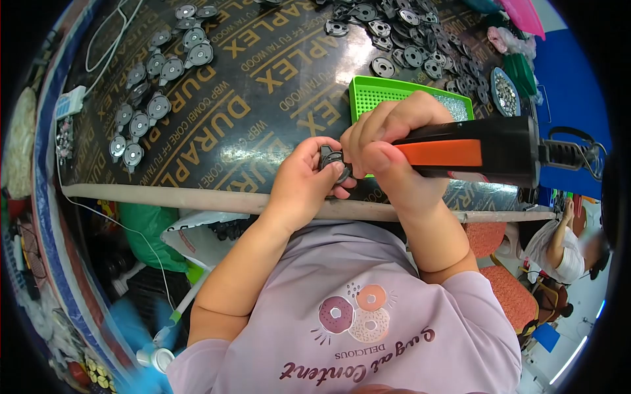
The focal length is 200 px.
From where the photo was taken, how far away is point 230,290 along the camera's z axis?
0.821 feet

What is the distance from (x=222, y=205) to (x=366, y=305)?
24.6 centimetres

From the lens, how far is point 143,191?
0.281 m

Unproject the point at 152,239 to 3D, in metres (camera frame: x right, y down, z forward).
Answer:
(-0.795, 0.196, 0.785)

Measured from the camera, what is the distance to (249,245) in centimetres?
23.7

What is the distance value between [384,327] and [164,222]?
3.621ft

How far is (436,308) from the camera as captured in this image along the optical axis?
0.167 metres

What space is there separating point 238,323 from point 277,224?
162 mm

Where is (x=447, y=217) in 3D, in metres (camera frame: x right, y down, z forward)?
(0.165, 0.021, 0.199)

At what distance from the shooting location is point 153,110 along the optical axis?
23.7 centimetres

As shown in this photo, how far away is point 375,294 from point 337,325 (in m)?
0.058

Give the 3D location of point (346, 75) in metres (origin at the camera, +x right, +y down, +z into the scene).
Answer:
(0.059, -0.199, 0.274)

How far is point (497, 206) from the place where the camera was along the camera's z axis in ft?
1.109

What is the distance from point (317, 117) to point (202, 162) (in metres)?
0.190

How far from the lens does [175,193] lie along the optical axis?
28.5 centimetres

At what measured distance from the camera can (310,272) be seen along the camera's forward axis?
28.1 cm

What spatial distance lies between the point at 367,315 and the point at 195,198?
11.66 inches

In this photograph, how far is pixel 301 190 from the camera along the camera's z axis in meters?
0.225
